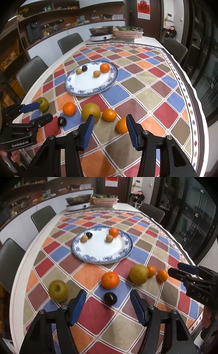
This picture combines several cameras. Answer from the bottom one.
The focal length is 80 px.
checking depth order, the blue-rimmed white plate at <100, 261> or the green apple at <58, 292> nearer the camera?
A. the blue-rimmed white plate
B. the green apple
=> B.
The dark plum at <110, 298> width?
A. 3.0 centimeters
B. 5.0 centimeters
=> A.
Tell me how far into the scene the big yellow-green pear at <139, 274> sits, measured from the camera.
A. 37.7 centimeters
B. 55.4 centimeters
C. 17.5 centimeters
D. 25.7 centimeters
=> C.
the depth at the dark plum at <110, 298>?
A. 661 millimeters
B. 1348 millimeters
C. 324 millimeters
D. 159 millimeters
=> D.
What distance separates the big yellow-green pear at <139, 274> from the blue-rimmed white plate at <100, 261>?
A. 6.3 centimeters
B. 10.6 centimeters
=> B.
